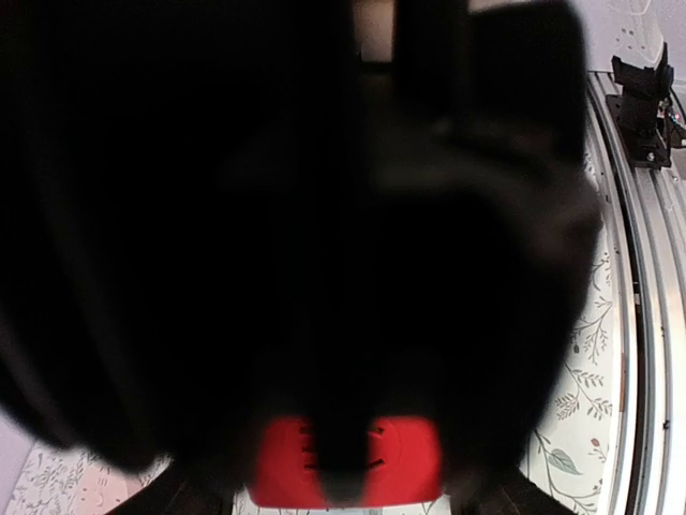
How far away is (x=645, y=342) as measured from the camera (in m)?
0.254

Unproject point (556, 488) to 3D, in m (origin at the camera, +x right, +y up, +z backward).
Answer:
(0.169, -0.184, -0.209)

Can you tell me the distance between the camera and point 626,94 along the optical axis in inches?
14.95

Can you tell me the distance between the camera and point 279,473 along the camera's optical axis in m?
0.088

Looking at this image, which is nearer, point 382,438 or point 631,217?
point 382,438

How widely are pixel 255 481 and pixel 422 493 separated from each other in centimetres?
4.8

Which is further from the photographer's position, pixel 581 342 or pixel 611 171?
pixel 611 171

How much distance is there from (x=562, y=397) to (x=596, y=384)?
0.035m

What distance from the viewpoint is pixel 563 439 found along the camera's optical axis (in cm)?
23.3

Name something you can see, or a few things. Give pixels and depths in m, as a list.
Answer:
- red cube (402,467): 0.086 m

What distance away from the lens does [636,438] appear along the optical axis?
20.9 centimetres

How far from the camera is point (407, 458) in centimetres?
8.5

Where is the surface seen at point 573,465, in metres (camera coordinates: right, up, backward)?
(0.186, -0.169, -0.216)

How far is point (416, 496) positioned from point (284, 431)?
4.3 centimetres

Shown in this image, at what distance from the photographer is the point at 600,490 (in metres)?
0.192

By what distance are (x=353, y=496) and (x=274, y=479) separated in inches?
0.89

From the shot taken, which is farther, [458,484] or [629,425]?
[629,425]

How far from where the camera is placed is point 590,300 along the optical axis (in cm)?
29.9
